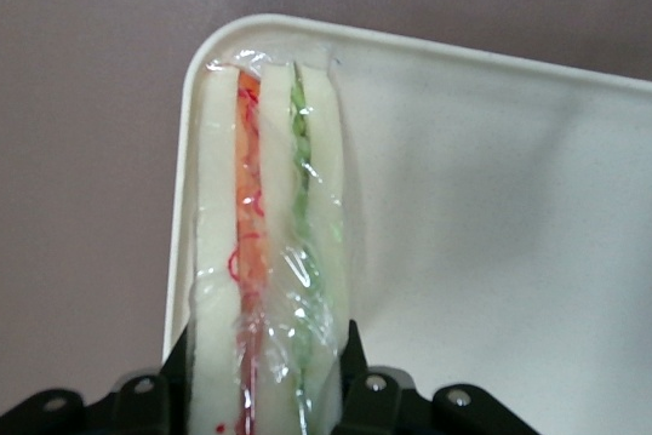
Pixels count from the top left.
**In the wrist camera image, what side-to-side and up-down translation aligns the tool tip with the wrapped wedge at <263, 276>?
(A) 1 mm to the left; 30 mm up
(B) 1 mm to the left; 30 mm down**
A

